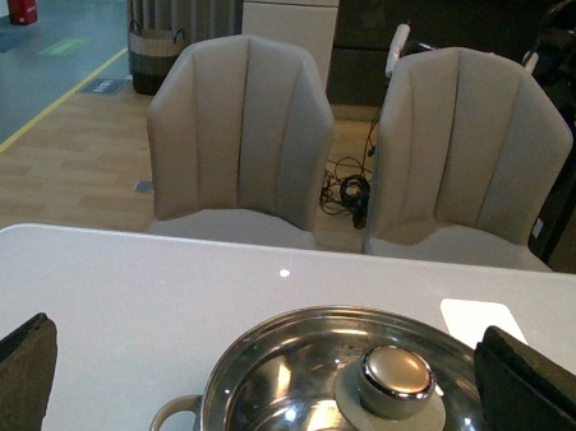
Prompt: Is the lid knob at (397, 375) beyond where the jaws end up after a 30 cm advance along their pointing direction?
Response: No

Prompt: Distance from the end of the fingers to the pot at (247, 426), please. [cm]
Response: Close to 32.8 cm.

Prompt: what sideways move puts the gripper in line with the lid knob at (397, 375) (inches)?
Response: Looks like 4.0 in to the right.

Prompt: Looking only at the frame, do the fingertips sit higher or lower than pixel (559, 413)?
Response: In the frame, the fingertips appear higher than pixel (559, 413).

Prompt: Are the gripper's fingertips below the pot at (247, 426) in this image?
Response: No.

